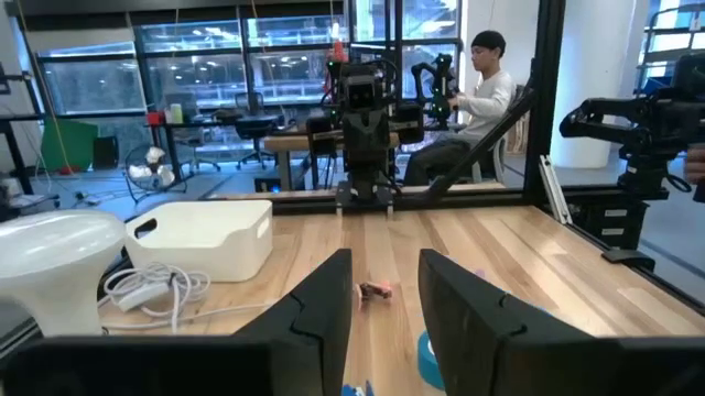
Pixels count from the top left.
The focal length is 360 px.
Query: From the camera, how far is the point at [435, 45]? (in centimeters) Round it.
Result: 393 cm
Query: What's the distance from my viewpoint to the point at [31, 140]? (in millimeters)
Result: 3497 mm
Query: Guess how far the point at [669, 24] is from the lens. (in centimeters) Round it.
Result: 339 cm
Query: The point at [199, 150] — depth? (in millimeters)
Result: 4039 mm
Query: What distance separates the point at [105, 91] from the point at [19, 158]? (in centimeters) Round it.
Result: 116 cm
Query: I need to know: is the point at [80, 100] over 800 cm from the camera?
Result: no
